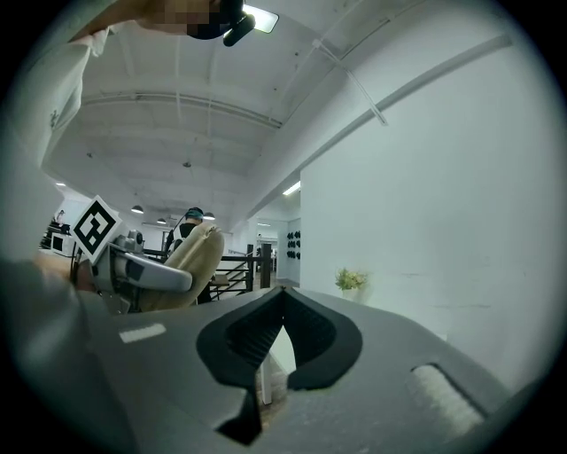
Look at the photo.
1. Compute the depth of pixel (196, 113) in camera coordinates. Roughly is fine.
about 182 cm
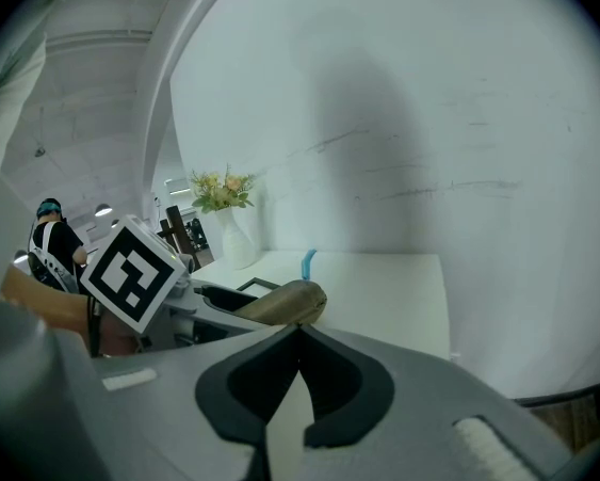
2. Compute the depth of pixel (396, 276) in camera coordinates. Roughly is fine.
about 27 cm
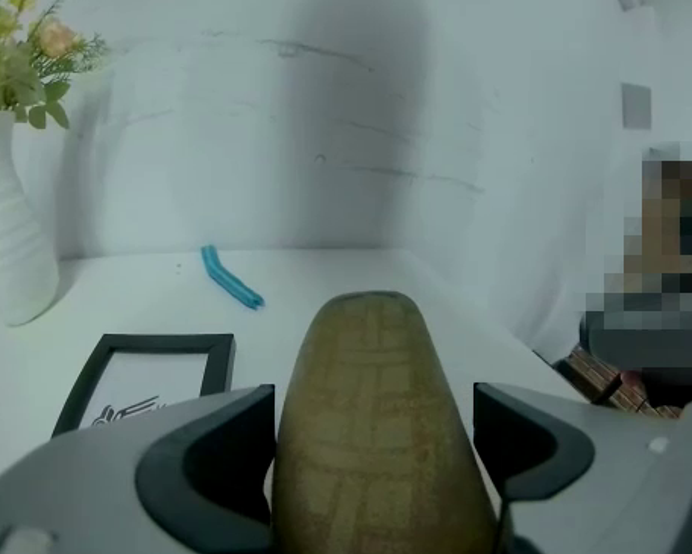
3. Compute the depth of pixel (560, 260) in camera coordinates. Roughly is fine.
about 71 cm
